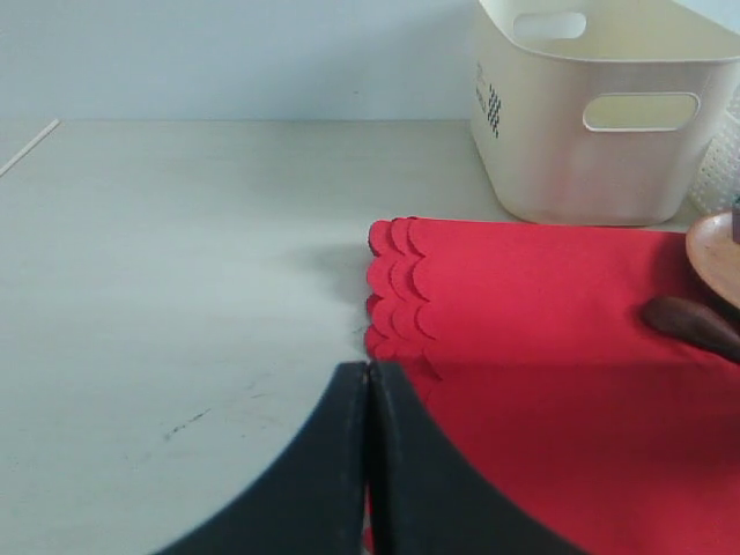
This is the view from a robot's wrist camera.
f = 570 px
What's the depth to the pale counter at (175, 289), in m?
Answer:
Close to 0.416 metres.
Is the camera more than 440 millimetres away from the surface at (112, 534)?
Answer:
No.
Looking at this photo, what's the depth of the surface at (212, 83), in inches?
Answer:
Roughly 25.2 inches from the viewpoint.
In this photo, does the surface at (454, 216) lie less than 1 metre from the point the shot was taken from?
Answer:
Yes.
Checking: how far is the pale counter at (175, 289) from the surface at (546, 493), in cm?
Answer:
That's roughly 28.0 centimetres.
